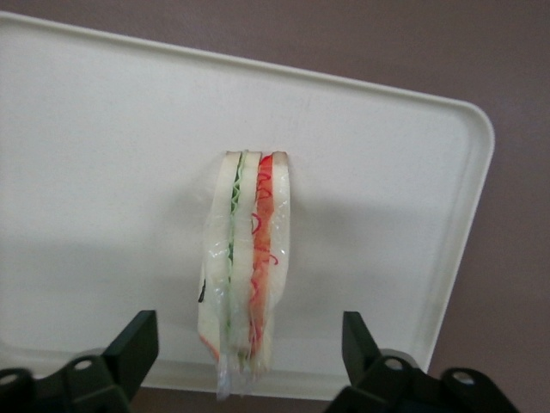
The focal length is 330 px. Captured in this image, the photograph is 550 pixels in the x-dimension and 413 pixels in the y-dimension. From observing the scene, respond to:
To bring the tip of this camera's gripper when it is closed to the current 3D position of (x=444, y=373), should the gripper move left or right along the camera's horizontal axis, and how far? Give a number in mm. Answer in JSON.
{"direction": "right", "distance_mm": 63}

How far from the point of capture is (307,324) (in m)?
0.288

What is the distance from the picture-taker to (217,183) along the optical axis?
0.697ft

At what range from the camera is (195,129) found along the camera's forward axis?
0.803 ft

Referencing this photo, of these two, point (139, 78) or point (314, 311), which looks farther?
point (314, 311)

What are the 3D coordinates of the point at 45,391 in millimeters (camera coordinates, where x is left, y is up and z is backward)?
(70, -55, -101)

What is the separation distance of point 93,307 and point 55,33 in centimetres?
20.3

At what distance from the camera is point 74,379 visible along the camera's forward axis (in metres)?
0.100

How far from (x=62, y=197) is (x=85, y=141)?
46mm

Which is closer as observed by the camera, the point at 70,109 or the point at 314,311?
the point at 70,109

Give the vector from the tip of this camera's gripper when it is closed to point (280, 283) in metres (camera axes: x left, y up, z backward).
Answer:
(-0.014, 0.011, -0.028)

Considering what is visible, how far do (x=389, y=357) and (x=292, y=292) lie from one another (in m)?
0.173

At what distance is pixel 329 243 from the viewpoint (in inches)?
10.73

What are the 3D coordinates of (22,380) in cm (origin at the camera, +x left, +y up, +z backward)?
(7.7, -5.1, -10.1)

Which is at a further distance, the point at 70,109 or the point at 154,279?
the point at 154,279

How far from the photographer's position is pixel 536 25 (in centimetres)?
24.8

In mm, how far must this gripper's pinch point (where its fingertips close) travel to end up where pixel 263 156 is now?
126

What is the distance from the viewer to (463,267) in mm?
288

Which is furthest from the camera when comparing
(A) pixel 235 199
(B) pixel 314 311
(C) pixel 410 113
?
(B) pixel 314 311

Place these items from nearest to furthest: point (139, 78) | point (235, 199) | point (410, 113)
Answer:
point (235, 199) → point (139, 78) → point (410, 113)

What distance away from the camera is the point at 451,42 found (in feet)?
0.805

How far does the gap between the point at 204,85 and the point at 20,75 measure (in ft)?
0.408

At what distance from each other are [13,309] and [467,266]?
376mm

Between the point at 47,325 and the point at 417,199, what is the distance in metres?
0.317

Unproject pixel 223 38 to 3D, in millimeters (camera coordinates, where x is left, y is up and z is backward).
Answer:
(38, 122, -234)

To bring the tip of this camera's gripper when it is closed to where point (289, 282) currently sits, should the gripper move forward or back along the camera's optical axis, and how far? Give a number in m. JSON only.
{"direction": "forward", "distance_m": 0.114}

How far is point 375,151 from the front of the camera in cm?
25.9
